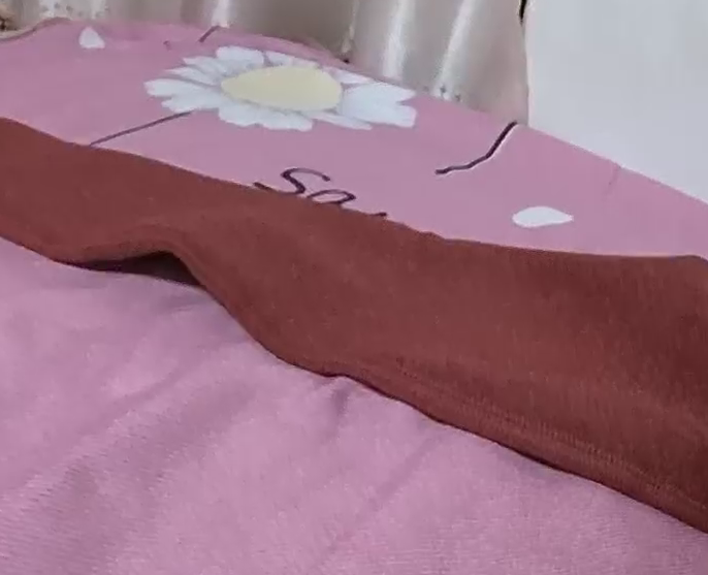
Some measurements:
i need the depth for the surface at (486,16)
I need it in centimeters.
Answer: 50.1cm
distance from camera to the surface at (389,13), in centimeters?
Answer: 56.7cm
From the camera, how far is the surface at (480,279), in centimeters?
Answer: 30.5cm
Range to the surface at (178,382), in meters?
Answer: 0.237m
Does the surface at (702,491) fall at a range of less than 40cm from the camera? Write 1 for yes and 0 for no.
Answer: 1
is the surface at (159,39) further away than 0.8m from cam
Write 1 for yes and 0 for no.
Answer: 0
